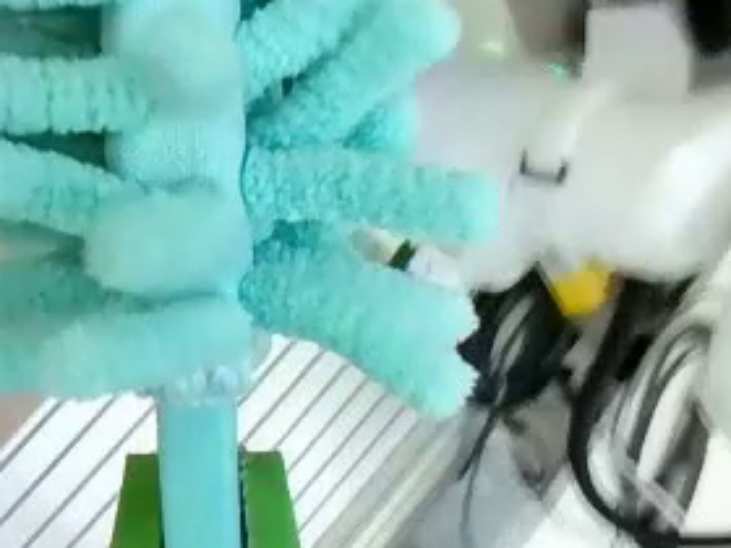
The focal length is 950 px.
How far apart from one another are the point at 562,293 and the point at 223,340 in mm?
749

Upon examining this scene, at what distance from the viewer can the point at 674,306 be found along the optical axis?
915mm

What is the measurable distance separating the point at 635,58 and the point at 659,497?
129.8 cm

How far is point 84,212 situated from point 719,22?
2.62 metres

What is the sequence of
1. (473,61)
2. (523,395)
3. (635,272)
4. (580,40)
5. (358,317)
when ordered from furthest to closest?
(580,40)
(523,395)
(473,61)
(635,272)
(358,317)

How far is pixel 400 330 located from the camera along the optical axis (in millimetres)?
105

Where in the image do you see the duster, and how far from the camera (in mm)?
(157, 37), 84 mm

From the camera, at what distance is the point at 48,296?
0.10 metres

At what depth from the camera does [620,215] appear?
0.55 meters

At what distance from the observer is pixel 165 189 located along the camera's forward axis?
0.09m

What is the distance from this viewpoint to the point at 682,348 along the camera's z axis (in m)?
0.92

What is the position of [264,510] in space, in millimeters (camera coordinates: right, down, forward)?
(-13, 32, 124)

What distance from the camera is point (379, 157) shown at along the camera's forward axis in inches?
4.25

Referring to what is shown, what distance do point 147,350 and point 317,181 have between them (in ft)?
0.09

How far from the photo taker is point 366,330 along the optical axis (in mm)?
104

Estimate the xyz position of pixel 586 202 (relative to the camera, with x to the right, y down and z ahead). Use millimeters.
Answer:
(135, -43, 567)

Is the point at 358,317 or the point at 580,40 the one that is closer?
the point at 358,317

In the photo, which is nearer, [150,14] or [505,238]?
[150,14]
